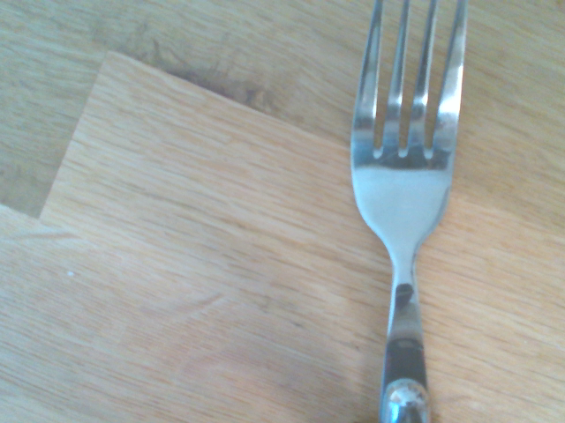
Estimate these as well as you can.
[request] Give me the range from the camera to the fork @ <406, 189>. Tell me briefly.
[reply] Somewhere near 13.8 cm.
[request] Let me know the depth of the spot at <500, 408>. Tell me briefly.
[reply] 14.0 cm.
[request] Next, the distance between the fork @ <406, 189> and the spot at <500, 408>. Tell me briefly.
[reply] Around 6.2 cm.
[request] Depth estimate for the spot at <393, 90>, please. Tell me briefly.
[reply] Maybe 14.1 cm.
